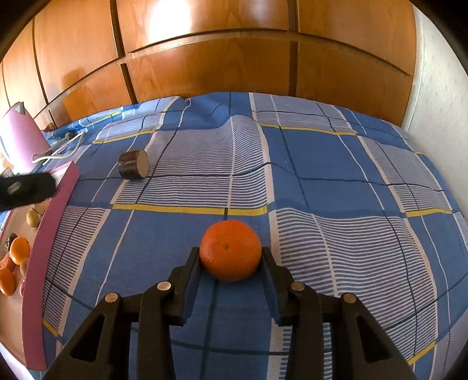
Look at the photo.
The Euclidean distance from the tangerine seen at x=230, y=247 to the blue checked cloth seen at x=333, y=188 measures 0.131 m.
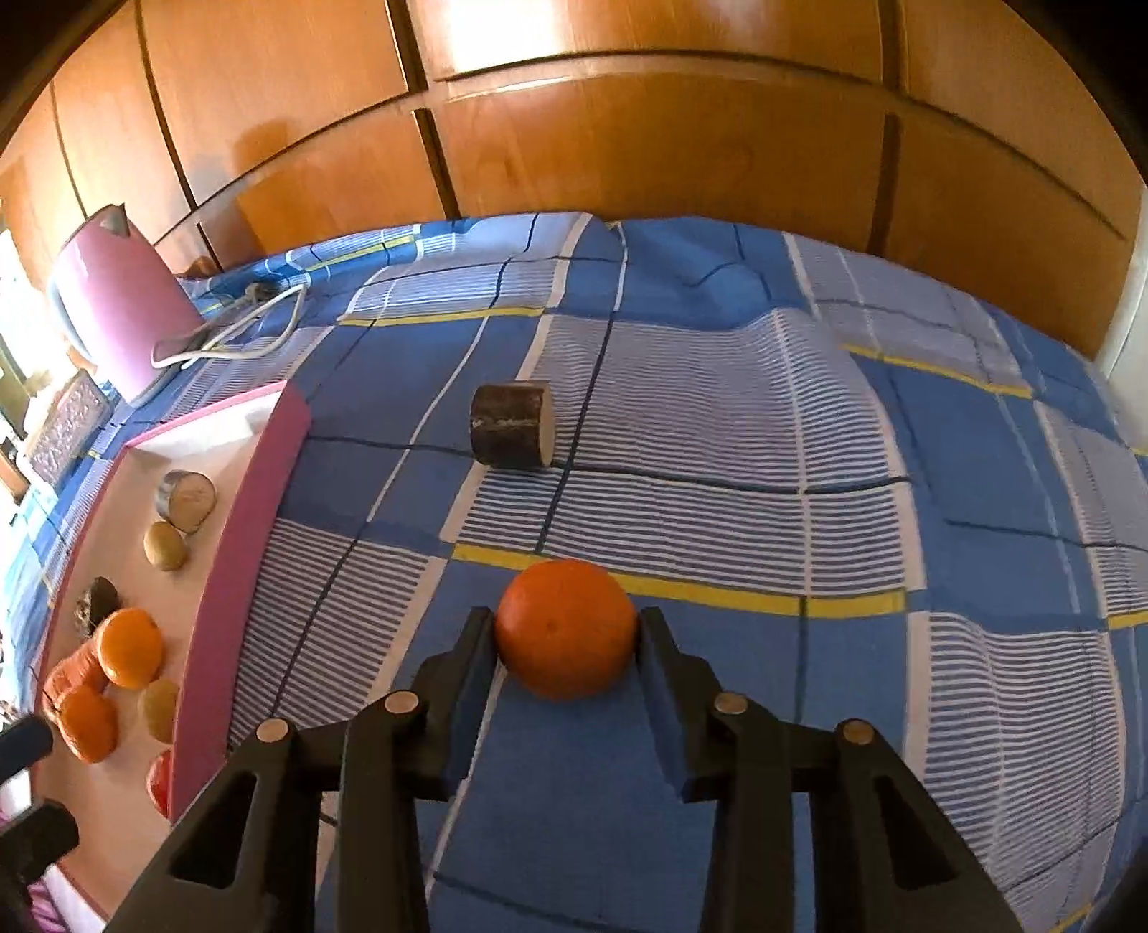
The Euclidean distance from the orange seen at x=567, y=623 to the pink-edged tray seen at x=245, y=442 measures 0.236 m.
